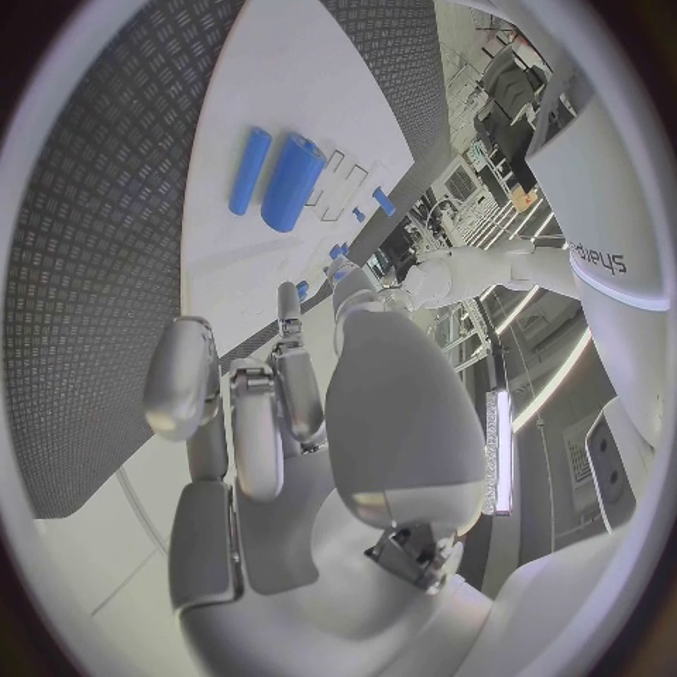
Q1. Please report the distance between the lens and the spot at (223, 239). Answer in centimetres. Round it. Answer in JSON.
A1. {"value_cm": 14}

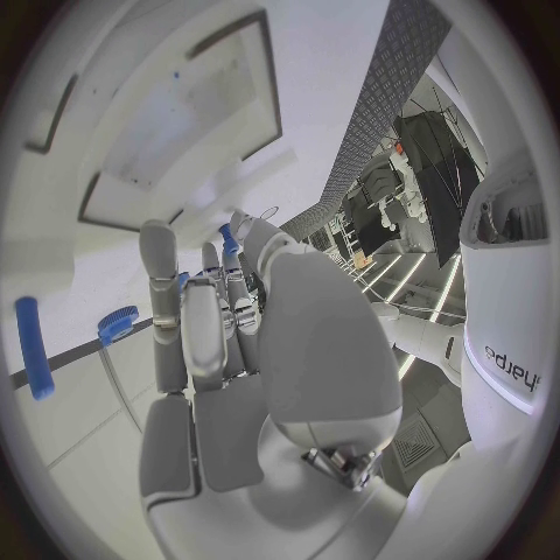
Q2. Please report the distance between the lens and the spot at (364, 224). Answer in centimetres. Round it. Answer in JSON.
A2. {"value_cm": 241}

